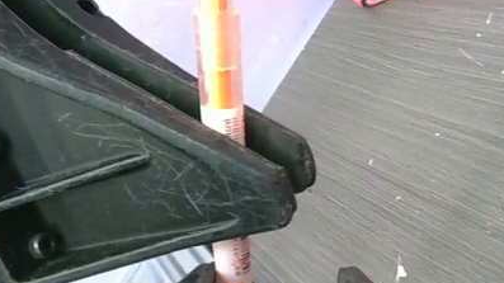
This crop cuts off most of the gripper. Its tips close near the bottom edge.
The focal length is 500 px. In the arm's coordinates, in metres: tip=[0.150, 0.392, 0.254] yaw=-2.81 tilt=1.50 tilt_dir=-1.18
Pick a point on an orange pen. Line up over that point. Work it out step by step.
Orange pen: pixel (217, 19)
Spot straight below the gripper: (277, 276)
Gap right in the picture ≈ 0.037 m (as if seen from straight overhead; perspective puts the point's pixel left of the landing spot)
Gap up in the picture ≈ 0.025 m
Picture right, in the arm's axes = (cos(yaw), sin(yaw)) = (cos(-2.81), sin(-2.81)) = (-0.946, -0.326)
Picture up, in the arm's axes = (-sin(yaw), cos(yaw)) = (0.326, -0.946)
Move = gap right · picture right + gap up · picture up = 0.037 · (-0.946, -0.326) + 0.025 · (0.326, -0.946) = (-0.027, -0.036) m
Goal = tip + move = (0.150, 0.392) + (-0.027, -0.036) = (0.123, 0.356) m
Length of the move = √((-0.027)² + (-0.036)²) = 0.045 m
Lined up already (within 0.02 m)? 0.045 ≥ 0.02, so no
